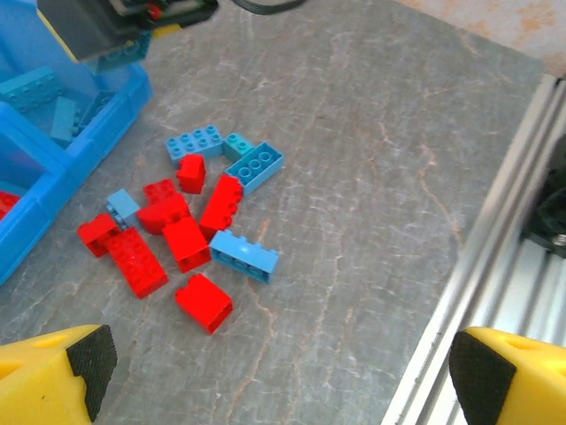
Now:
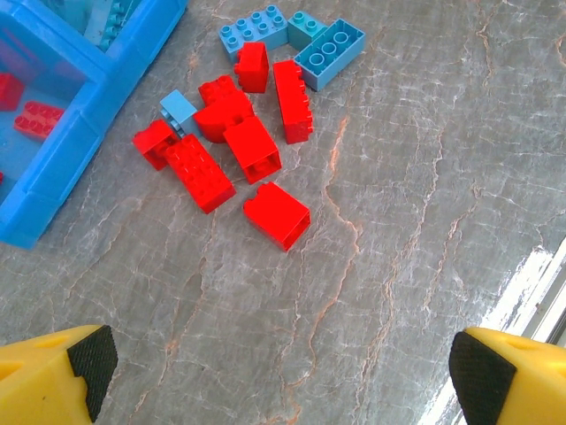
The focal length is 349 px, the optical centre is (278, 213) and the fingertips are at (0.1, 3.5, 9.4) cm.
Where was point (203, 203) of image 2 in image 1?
[139, 289]
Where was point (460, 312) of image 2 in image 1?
[353, 387]
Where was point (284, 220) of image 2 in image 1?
[210, 307]
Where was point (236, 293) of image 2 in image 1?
[162, 375]
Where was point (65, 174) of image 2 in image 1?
[9, 256]
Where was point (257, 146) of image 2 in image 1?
[191, 242]
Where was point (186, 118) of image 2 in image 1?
[129, 214]
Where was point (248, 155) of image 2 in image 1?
[182, 249]
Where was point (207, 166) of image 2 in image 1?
[145, 257]
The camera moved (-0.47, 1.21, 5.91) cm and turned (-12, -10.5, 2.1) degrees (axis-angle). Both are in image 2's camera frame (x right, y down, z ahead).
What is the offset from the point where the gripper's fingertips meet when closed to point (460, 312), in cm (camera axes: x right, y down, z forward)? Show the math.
Match in image 1: (353, 387)
Lens distortion: small
Without the rotation = (353, 387) rotated by (12, 10.5, -2.1) degrees = (420, 306)
Disparity in x = 420 - 460 = -40 px
Pixels from centre = 420 - 278 = 142 px
Depth = (focal length * move right - pixels from centre * move ahead) / disparity = (349 * (-0.47) - 142 * 5.91) / (-40) = (-164.03 - 839.22) / (-40) = -1003.25 / (-40) = 25.1 cm
Right of the camera = (x - centre x) * depth / focal length = (460 - 278) * 25.1 / 349 = 13.1 cm
Down from the camera = (y - centre y) * depth / focal length = (312 - 213) * 25.1 / 349 = 7.1 cm
From the fingertips = (right, down, depth) - fingertips = (13.1, 7.1, 25.1) - (0.1, 3.5, 9.4) = (13.0, 3.6, 15.7) cm
If I closed now, would that point be between the fingertips? no
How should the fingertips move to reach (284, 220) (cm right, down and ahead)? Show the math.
Match in image 1: (210, 307)
Lens distortion: small
Without the rotation = (210, 307) rotated by (12, 10.5, -2.1) degrees = (278, 232)
Disparity in y = 232 - 220 = 12 px
Pixels from centre = 232 - 213 = 19 px
Depth = (focal length * move down - pixels from centre * move ahead) / disparity = (349 * 1.21 - 19 * 5.91) / 12 = (422.29 - 112.29) / 12 = 310 / 12 = 25.8 cm
Right of the camera = (x - centre x) * depth / focal length = (284 - 278) * 25.8 / 349 = 0.4 cm
Down from the camera = (y - centre y) * depth / focal length = (220 - 213) * 25.8 / 349 = 0.5 cm
From the fingertips = (right, down, depth) - fingertips = (0.4, 0.5, 25.8) - (0.1, 3.5, 9.4) = (0.3, -3.0, 16.4) cm
If I closed now, would that point be between the fingertips? no
